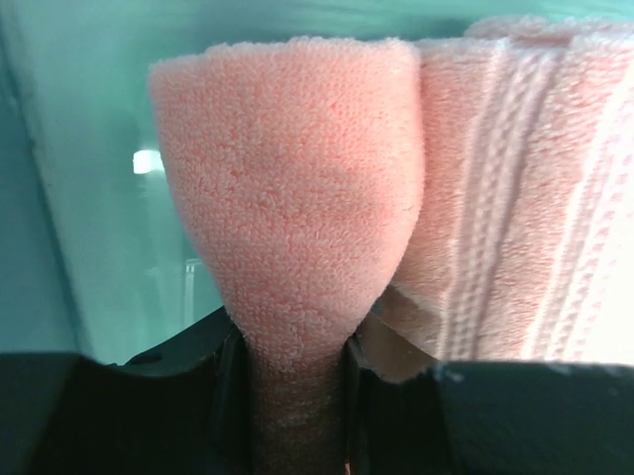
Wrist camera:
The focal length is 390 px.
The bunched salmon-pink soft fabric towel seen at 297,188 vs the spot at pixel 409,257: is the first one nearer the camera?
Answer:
Yes
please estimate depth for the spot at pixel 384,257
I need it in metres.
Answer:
About 0.089m
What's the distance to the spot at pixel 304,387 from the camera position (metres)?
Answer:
About 0.092m
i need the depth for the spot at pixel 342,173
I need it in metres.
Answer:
About 0.080m
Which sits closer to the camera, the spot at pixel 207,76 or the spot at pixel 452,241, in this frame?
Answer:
The spot at pixel 207,76
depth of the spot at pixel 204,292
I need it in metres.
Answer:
About 0.170m
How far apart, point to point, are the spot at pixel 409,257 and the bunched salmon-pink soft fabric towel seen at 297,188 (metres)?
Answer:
About 0.047m
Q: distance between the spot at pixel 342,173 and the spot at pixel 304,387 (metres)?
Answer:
About 0.051m
